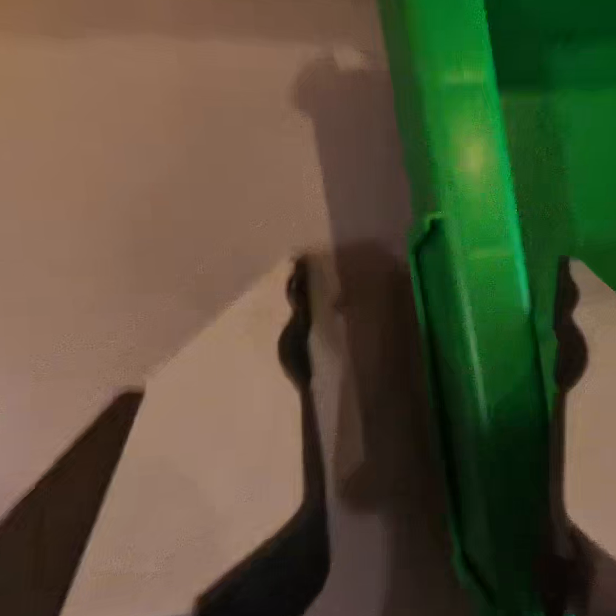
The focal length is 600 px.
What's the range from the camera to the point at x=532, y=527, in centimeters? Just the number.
10.5
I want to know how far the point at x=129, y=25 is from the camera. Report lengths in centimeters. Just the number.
16.0
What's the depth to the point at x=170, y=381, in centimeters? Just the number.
10.0
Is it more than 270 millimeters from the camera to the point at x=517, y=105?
No
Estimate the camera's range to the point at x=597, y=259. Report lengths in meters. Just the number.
0.156
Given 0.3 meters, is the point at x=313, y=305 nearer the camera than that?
Yes
